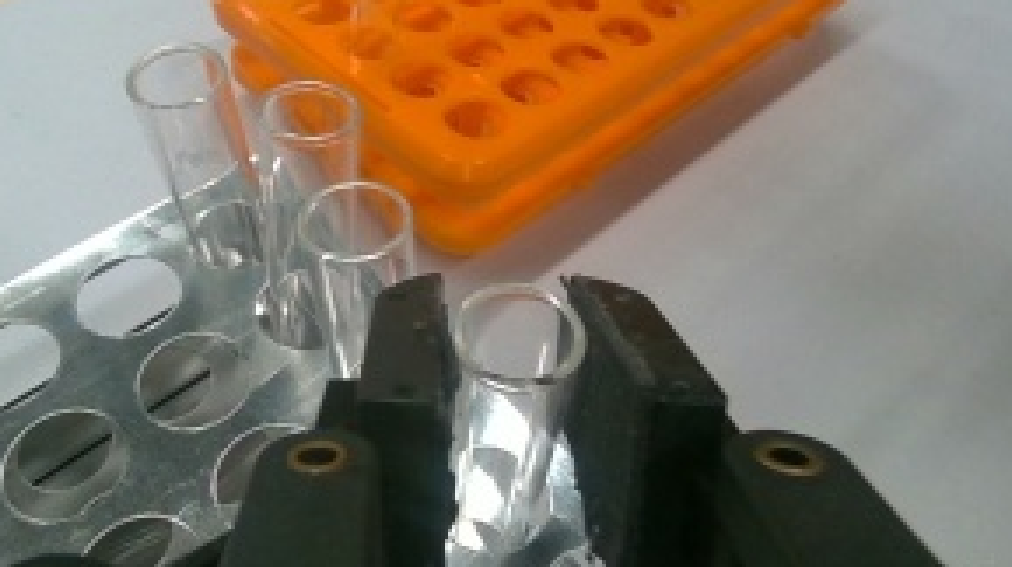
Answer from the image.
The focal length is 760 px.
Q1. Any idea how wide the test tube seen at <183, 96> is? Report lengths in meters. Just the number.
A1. 0.012

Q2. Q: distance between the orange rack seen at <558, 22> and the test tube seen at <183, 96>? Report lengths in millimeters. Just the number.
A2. 165

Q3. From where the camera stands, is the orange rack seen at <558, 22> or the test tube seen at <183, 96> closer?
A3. test tube

